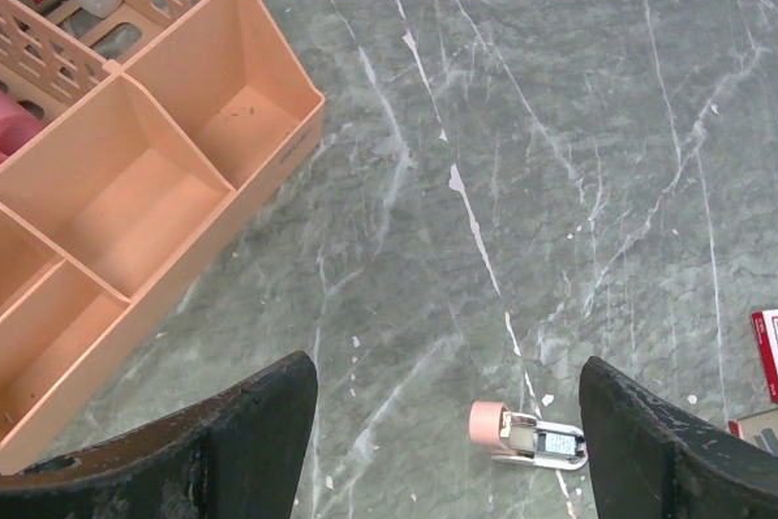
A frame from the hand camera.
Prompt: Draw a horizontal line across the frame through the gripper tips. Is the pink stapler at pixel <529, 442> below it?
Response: Yes.

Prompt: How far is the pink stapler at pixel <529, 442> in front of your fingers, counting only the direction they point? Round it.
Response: Roughly 6 centimetres.

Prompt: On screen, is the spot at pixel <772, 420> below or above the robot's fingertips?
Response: Below.

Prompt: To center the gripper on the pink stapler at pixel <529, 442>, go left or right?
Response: Right.

